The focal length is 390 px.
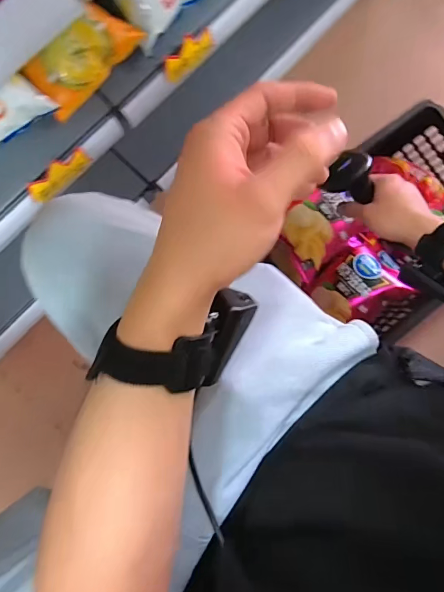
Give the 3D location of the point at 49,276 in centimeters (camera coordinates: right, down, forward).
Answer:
(-16.7, -2.0, 38.2)

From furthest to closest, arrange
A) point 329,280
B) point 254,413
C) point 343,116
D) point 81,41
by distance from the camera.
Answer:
point 343,116, point 329,280, point 81,41, point 254,413

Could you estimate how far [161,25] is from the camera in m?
0.504

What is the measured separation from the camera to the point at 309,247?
2.174 ft

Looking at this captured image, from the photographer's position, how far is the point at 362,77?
1.284 metres

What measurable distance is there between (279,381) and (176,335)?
0.494ft

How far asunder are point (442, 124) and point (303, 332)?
71.3 cm

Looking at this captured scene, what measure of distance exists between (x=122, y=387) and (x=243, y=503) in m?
0.195

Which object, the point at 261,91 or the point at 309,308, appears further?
the point at 309,308

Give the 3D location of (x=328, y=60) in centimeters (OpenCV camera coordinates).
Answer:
(36.0, -78.9, 124.8)

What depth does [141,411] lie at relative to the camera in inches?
9.25

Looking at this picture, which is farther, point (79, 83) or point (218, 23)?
point (218, 23)

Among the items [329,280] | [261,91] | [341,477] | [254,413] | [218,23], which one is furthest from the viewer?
[329,280]

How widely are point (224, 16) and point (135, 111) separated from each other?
21.9cm

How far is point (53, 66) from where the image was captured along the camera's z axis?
471 millimetres

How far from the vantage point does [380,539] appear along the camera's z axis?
256 millimetres

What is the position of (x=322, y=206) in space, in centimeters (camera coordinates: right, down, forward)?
(17.5, -15.7, 66.8)

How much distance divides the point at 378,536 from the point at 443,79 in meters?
1.444

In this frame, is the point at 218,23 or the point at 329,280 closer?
the point at 218,23

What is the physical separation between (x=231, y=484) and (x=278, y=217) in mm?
249

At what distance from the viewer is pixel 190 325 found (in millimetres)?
225

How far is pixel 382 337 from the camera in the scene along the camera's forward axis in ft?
2.541

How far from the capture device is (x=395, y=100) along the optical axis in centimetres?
131.8
